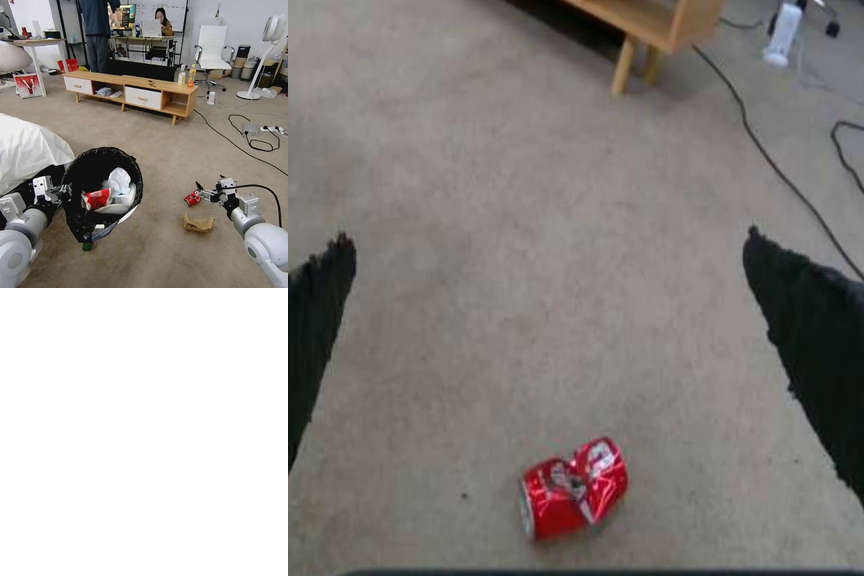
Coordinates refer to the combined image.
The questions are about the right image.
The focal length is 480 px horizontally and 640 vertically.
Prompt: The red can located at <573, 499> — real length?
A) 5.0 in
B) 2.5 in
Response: A

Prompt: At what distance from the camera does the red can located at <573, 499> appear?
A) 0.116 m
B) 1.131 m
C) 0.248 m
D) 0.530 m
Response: D

